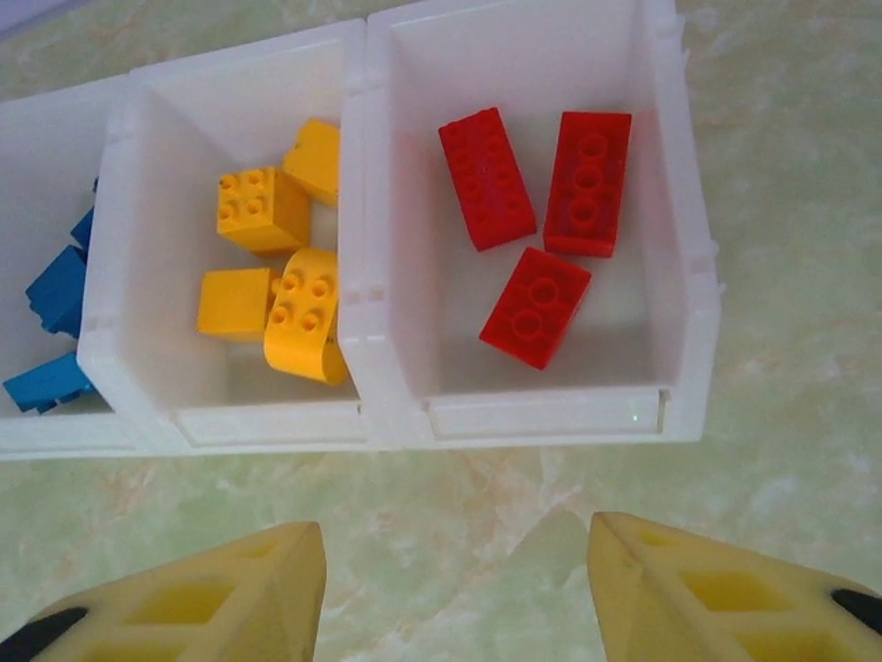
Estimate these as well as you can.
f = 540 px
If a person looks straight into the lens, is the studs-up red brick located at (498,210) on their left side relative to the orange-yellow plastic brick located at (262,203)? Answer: Yes
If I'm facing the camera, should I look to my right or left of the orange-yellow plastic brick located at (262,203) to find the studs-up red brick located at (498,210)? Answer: Left
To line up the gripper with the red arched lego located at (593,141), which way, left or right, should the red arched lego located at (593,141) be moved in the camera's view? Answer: Left
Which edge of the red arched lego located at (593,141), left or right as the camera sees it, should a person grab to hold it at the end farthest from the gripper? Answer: Right
